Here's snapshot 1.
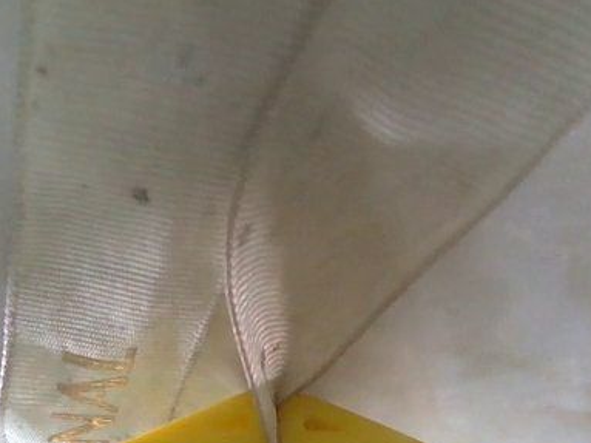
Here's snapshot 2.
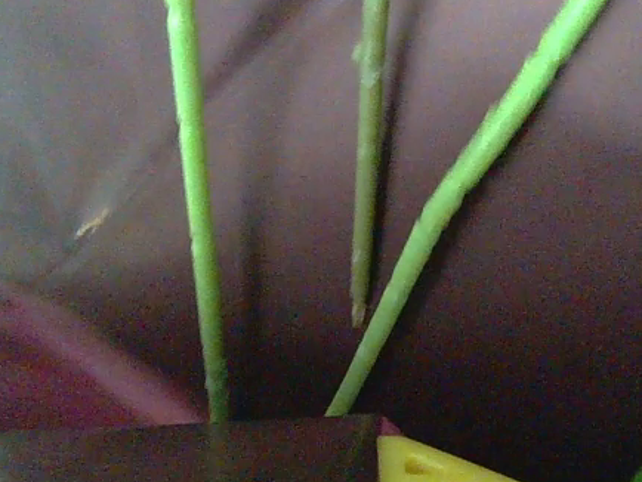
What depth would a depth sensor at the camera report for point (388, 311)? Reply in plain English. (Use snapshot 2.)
12.8 cm or so.
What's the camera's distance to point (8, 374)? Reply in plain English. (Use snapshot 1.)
Maybe 8.5 cm.
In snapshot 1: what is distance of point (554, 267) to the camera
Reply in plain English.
Estimated at 7.4 cm.
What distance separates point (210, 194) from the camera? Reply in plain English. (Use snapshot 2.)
15.3 cm or so.
